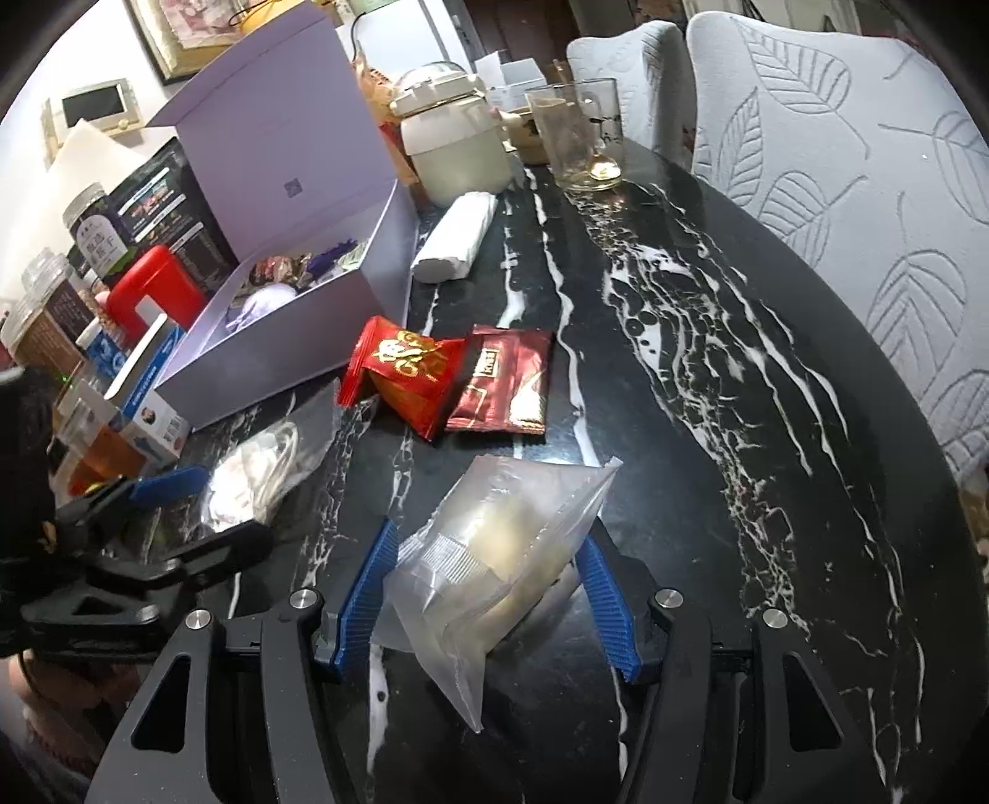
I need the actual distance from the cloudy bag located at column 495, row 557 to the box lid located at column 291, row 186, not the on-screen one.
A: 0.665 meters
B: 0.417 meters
B
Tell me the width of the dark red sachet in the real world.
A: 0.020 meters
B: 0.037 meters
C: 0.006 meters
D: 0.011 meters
B
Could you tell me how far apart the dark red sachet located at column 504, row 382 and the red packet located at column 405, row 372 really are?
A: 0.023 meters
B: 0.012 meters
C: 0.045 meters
C
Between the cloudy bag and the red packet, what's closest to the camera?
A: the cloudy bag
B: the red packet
A
